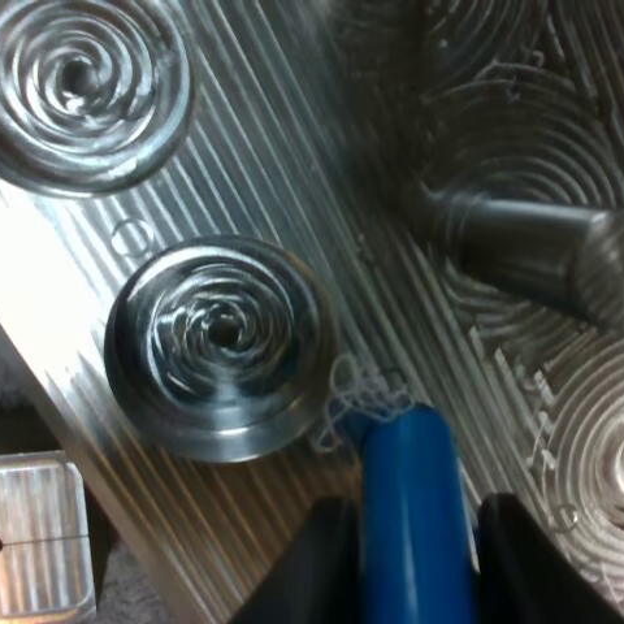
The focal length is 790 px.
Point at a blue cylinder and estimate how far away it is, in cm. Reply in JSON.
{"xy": [416, 566], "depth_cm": 9.5}
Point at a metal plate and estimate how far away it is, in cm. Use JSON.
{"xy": [610, 425], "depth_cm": 16.2}
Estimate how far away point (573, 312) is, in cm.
11.2
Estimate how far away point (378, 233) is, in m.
0.142
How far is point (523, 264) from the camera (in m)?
0.122
